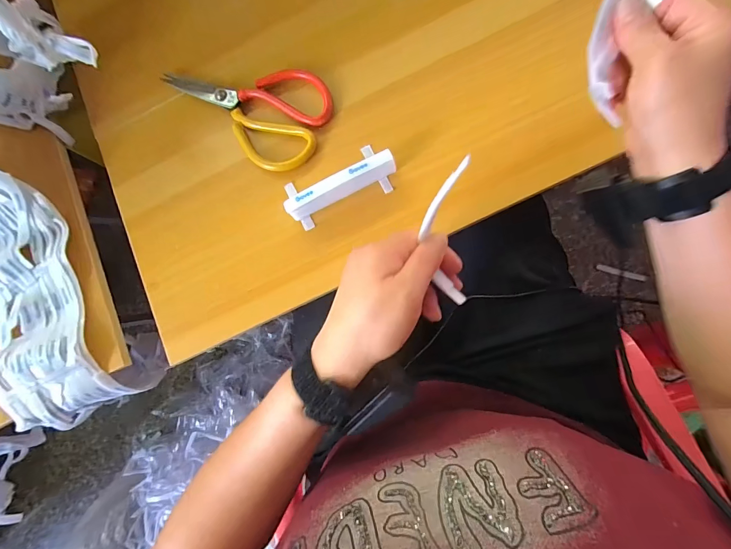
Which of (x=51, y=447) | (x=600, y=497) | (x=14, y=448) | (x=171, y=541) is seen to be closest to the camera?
(x=600, y=497)

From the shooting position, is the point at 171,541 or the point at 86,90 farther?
the point at 86,90

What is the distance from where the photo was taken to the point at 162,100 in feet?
1.411

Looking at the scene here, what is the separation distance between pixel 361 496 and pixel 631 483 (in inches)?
6.45

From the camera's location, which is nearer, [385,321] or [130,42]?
[385,321]

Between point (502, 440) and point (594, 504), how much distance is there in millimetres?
62

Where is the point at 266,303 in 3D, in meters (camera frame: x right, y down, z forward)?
(-0.111, 0.032, 0.387)

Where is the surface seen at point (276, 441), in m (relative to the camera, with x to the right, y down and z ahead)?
(-0.067, 0.124, 0.258)

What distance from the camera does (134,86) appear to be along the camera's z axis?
0.430 metres

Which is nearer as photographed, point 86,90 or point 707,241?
point 707,241

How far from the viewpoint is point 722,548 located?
0.162 meters

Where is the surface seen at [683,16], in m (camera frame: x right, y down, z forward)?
(0.224, -0.182, 0.244)

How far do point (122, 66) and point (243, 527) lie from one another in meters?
0.525

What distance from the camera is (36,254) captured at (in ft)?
1.298

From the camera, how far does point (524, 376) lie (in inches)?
14.19

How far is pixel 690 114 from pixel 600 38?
8.6cm

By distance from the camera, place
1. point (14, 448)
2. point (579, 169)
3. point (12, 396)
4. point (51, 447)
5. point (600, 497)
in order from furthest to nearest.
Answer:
point (51, 447)
point (14, 448)
point (12, 396)
point (579, 169)
point (600, 497)

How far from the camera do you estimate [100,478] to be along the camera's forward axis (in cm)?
87.6

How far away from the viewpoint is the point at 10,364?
1.211ft

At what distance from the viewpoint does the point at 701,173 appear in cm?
24.4

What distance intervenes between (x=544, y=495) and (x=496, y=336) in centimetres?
19.1

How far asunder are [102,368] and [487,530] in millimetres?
406

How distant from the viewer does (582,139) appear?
33.0 centimetres
